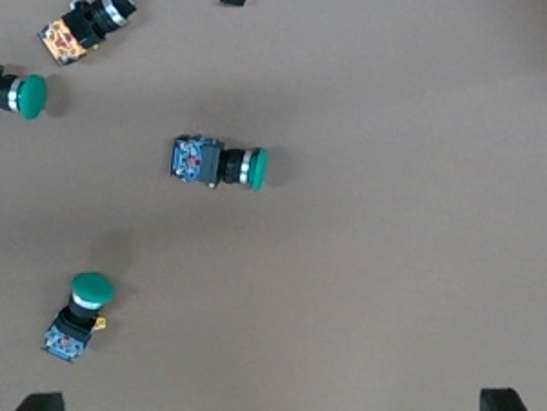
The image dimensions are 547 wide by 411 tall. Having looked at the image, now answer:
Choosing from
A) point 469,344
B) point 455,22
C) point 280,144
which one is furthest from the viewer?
point 469,344

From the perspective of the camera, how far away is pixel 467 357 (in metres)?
0.672

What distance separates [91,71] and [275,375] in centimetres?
32.8

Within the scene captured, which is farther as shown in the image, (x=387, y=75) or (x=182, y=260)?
(x=182, y=260)

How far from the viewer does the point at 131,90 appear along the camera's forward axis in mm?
608

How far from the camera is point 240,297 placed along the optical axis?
2.177ft

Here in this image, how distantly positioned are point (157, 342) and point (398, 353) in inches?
8.98

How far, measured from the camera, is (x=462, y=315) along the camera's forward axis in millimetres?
659

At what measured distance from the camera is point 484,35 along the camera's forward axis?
1.893 feet

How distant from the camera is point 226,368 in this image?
0.687 meters

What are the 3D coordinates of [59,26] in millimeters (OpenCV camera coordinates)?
(-172, -145, 568)

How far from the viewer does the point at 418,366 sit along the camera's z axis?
67.7cm

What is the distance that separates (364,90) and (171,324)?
0.282 meters

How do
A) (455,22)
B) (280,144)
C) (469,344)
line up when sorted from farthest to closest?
(469,344) → (280,144) → (455,22)

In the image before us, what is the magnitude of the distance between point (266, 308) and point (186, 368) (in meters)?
0.099

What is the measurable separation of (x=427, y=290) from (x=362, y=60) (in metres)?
0.221

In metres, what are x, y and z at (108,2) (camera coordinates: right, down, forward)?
(-0.133, -0.163, 0.563)

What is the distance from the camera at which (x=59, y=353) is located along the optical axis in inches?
25.88

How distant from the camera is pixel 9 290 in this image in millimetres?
672

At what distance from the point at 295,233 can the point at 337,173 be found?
68 millimetres

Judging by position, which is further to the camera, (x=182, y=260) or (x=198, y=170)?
(x=182, y=260)

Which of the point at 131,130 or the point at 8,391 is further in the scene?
the point at 8,391

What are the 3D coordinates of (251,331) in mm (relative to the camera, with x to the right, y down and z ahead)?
(-19, 117, 674)
